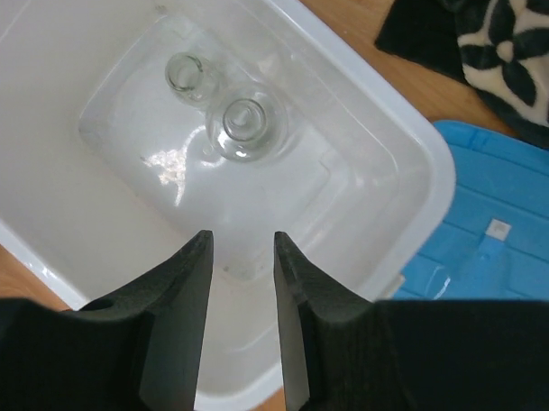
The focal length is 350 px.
If the blue lid were moved farther out on its current side of the gripper, which way would it go in the image, right or left?
Answer:
Right.
Which way does the white plastic tub seen at (75, 105) travel if it's shoved inward, toward the photo's middle, left or right?
Answer:
Right.
Is the part of the white plastic tub seen at (75, 105) lost if only the right half of the frame is kept?
Answer:
Yes.
With x growing to the right, is centre_x minus the blue lid's x greater than zero?
Answer:
No.
